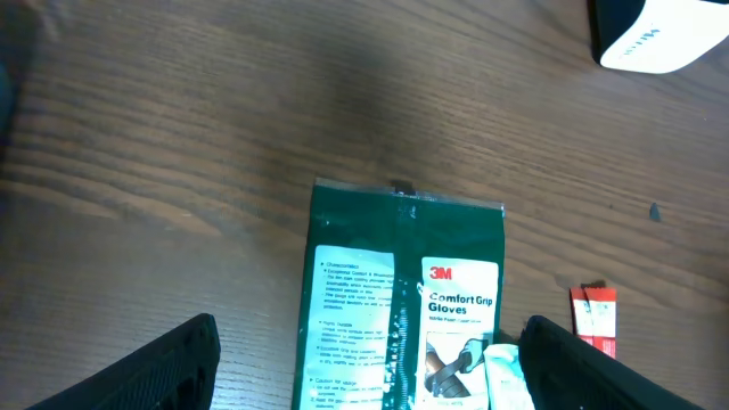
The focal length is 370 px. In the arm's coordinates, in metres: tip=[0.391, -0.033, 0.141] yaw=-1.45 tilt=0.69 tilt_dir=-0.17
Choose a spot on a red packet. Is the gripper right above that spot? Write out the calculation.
Red packet: pixel (594, 300)
Where the gripper would land: (313, 305)
Offset right in the picture ≈ 0.208 m
Offset up in the picture ≈ 0.002 m
Picture right, in the arm's axes = (cos(yaw), sin(yaw)) = (cos(-1.45), sin(-1.45)) = (0.121, -0.993)
Picture up, in the arm's axes = (-sin(yaw), cos(yaw)) = (0.993, 0.121)
Move = offset right × picture right + offset up × picture up = 0.208 × (0.121, -0.993) + 0.002 × (0.993, 0.121) = (0.027, -0.206) m
Target = tip + move = (0.391, -0.033) + (0.027, -0.206) = (0.418, -0.239) m
Distance to move = √(0.027² + (-0.206)²) = 0.208 m
Lined up (within 0.02 m)? 0.208 ≥ 0.02, so no
